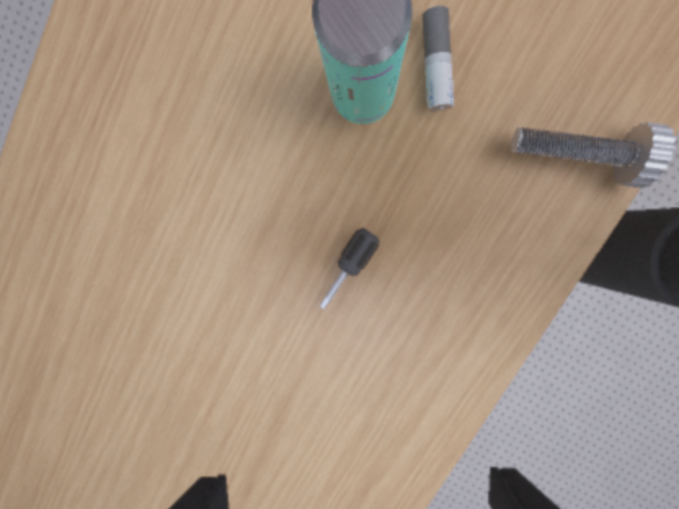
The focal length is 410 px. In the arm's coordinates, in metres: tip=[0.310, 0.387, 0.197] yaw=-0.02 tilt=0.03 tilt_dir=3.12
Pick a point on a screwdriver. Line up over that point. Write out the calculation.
Screwdriver: pixel (353, 260)
Where the gripper would land: (363, 300)
Error right in the picture ≈ -0.008 m
Error up in the picture ≈ 0.040 m
Picture right, in the arm's axes = (cos(yaw), sin(yaw)) = (cos(-0.02), sin(-0.02)) = (1.000, -0.020)
Picture up, in the arm's axes = (-sin(yaw), cos(yaw)) = (0.020, 1.000)
Move = error right × picture right + error up × picture up = -0.008 × (1.000, -0.020) + 0.040 × (0.020, 1.000) = (-0.007, 0.040) m
New position = tip + move = (0.310, 0.387) + (-0.007, 0.040) = (0.303, 0.427) m
Distance to move = √((-0.007)² + 0.040²) = 0.041 m
Lined up already (within 0.02 m)? 0.041 ≥ 0.02, so no
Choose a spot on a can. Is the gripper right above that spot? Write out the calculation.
Can: pixel (363, 33)
Where the gripper would land: (363, 300)
Error right in the picture ≈ 0.003 m
Error up in the picture ≈ 0.166 m
Picture right, in the arm's axes = (cos(yaw), sin(yaw)) = (cos(-0.02), sin(-0.02)) = (1.000, -0.020)
Picture up, in the arm's axes = (-sin(yaw), cos(yaw)) = (0.020, 1.000)
Move = error right × picture right + error up × picture up = 0.003 × (1.000, -0.020) + 0.166 × (0.020, 1.000) = (0.006, 0.166) m
New position = tip + move = (0.310, 0.387) + (0.006, 0.166) = (0.316, 0.553) m
Distance to move = √(0.006² + 0.166²) = 0.166 m
Lined up (within 0.02 m)? 0.166 ≥ 0.02, so no
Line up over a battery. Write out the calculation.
Battery: pixel (438, 57)
Where the gripper would land: (363, 300)
Error right in the picture ≈ 0.061 m
Error up in the picture ≈ 0.195 m
Picture right, in the arm's axes = (cos(yaw), sin(yaw)) = (cos(-0.02), sin(-0.02)) = (1.000, -0.020)
Picture up, in the arm's axes = (-sin(yaw), cos(yaw)) = (0.020, 1.000)
Move = error right × picture right + error up × picture up = 0.061 × (1.000, -0.020) + 0.195 × (0.020, 1.000) = (0.065, 0.194) m
New position = tip + move = (0.310, 0.387) + (0.065, 0.194) = (0.375, 0.581) m
Distance to move = √(0.065² + 0.194²) = 0.205 m
Lined up already (within 0.02 m)? 0.205 ≥ 0.02, so no
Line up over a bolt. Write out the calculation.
Bolt: pixel (630, 154)
Where the gripper would land: (363, 300)
Error right in the picture ≈ 0.212 m
Error up in the picture ≈ 0.119 m
Picture right, in the arm's axes = (cos(yaw), sin(yaw)) = (cos(-0.02), sin(-0.02)) = (1.000, -0.020)
Picture up, in the arm's axes = (-sin(yaw), cos(yaw)) = (0.020, 1.000)
Move = error right × picture right + error up × picture up = 0.212 × (1.000, -0.020) + 0.119 × (0.020, 1.000) = (0.214, 0.115) m
New position = tip + move = (0.310, 0.387) + (0.214, 0.115) = (0.524, 0.502) m
Distance to move = √(0.214² + 0.115²) = 0.243 m
Lined up already (within 0.02 m)? 0.243 ≥ 0.02, so no
